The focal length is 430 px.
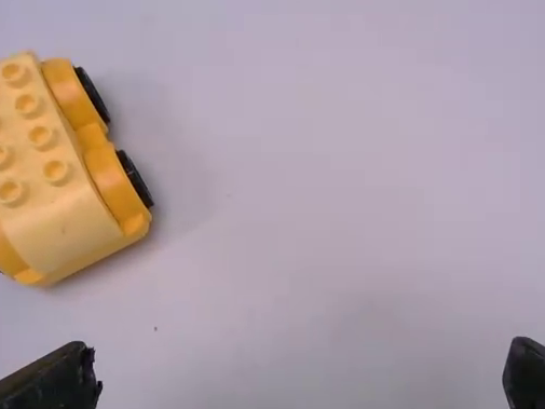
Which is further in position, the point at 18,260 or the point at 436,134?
the point at 436,134

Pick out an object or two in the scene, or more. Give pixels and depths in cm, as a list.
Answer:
- yellow car (42, 166): 15.1 cm

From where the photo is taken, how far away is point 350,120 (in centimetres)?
20.7

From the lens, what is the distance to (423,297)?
174 millimetres

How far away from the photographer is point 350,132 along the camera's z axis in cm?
20.4

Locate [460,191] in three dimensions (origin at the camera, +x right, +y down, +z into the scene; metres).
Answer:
(0.088, -0.006, 0.192)

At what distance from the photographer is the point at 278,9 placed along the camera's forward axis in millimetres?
233

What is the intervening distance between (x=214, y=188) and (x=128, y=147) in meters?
0.046

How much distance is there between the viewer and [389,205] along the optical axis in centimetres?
19.0

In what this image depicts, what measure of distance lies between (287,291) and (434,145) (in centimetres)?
10.1

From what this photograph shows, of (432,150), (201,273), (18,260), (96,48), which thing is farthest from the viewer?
(96,48)

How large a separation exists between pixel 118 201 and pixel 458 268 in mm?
142

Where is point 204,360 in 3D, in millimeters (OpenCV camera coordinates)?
(-26, 61, 166)

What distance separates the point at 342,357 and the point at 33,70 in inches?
6.52

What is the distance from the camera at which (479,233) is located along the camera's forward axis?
0.184m

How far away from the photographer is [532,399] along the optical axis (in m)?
0.080

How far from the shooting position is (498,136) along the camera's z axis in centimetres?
20.3

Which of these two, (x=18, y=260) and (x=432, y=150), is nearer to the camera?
(x=18, y=260)
